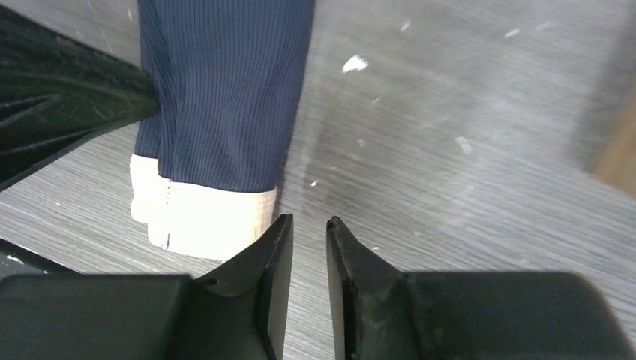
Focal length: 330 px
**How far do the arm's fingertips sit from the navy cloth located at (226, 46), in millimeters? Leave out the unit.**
86

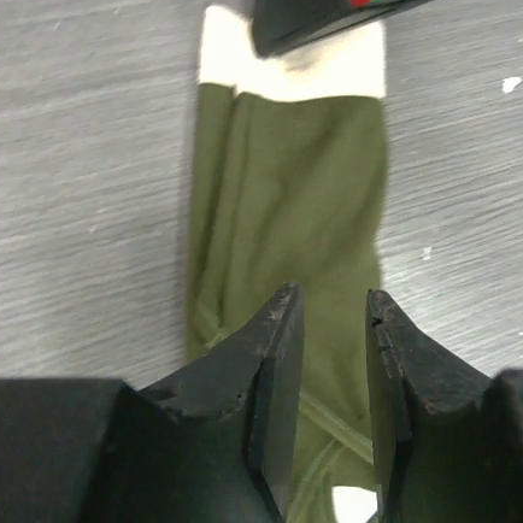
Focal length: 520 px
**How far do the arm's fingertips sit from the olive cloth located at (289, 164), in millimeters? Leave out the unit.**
113

